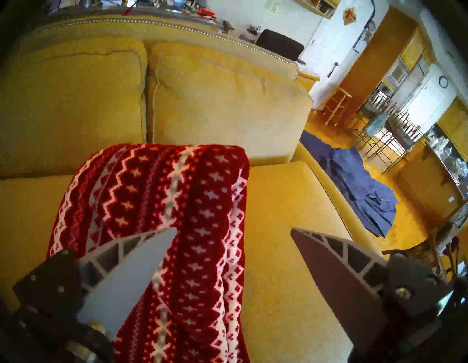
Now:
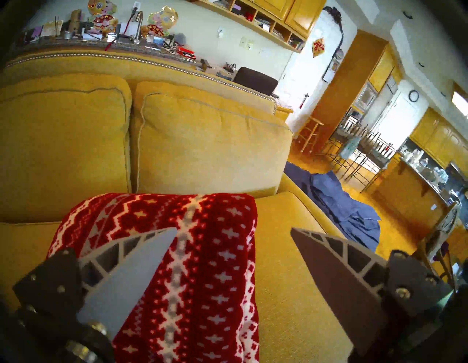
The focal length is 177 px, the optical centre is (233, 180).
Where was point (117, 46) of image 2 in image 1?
[136, 10]
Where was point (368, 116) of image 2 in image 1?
[399, 94]
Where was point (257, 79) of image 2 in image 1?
[280, 42]
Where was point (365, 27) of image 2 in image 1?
[396, 5]
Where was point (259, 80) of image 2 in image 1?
[282, 43]
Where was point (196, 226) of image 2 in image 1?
[187, 169]
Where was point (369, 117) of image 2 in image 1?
[400, 95]
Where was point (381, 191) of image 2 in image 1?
[402, 174]
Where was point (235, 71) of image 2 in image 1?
[259, 33]
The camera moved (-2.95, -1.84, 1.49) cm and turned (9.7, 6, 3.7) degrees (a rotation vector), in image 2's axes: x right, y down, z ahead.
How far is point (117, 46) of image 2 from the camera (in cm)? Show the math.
In image 1: (136, 10)
Lens distortion: too large to triangulate
Depth ~ 93.8 cm
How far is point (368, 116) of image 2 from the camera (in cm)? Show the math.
In image 1: (399, 94)
Lens distortion: too large to triangulate
Depth ~ 335.4 cm
